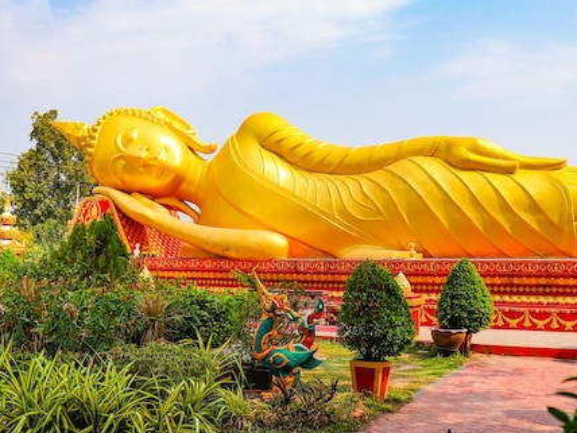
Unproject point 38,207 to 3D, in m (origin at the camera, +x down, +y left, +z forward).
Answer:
(-0.50, 13.26, 36.47)

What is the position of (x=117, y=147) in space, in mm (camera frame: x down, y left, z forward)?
(-1523, 3780, 15273)

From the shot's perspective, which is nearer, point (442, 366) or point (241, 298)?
point (241, 298)

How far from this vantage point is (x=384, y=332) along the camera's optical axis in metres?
6.70

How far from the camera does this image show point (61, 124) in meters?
16.1

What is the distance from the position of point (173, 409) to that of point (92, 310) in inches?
60.6

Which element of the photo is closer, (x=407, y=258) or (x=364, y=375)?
(x=364, y=375)

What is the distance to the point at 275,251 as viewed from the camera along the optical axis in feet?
46.5

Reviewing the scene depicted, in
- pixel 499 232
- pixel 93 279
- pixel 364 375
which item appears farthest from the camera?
pixel 499 232

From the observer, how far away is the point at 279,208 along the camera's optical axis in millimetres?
14446

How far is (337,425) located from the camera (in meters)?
5.67

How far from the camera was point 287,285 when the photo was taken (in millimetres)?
13600

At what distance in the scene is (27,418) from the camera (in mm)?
4637

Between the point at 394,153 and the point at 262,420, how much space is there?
9.46 m

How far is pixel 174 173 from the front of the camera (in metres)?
15.4

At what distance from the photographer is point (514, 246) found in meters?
13.2

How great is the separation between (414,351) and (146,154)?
768cm

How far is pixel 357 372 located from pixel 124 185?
32.7 feet

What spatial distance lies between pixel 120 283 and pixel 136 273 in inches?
33.3

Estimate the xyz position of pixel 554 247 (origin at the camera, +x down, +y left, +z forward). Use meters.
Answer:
(0.57, -4.93, 13.04)

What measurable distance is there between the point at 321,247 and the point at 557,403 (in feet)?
26.3

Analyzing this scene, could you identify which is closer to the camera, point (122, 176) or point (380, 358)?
point (380, 358)

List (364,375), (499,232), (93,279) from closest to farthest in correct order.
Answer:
(364,375), (93,279), (499,232)
